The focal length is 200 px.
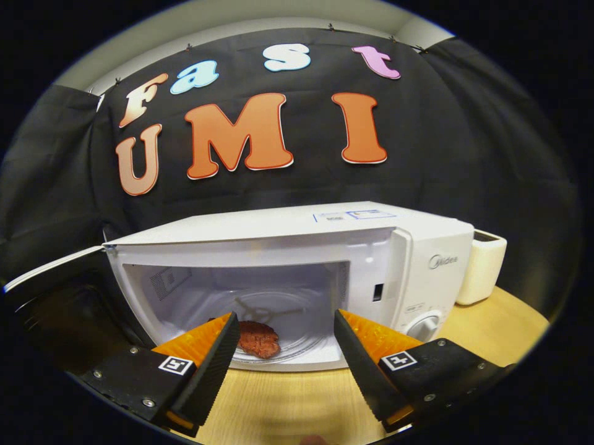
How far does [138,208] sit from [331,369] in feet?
2.796

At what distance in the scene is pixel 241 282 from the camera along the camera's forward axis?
44.1 cm

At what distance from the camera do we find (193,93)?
21.23 inches

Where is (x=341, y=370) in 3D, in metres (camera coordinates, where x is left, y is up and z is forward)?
(-0.071, -0.240, 0.204)

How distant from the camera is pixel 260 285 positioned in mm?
440

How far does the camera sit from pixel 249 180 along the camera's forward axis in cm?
60.4

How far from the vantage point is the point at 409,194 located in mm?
608

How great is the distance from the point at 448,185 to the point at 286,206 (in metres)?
0.640

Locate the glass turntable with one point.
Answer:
(286, 336)

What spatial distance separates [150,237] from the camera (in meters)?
0.205

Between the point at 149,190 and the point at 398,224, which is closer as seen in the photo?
the point at 398,224

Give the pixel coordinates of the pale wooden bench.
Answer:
[281, 405]

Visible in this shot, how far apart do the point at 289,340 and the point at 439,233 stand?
10.16 inches

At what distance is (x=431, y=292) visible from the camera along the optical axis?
139 millimetres

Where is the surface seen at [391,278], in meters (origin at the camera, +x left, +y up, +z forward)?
(-0.084, -0.055, 0.155)

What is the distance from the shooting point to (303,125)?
572 millimetres

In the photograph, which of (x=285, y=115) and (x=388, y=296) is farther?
(x=285, y=115)

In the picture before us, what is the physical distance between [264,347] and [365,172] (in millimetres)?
600

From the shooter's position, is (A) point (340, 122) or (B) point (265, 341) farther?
(A) point (340, 122)
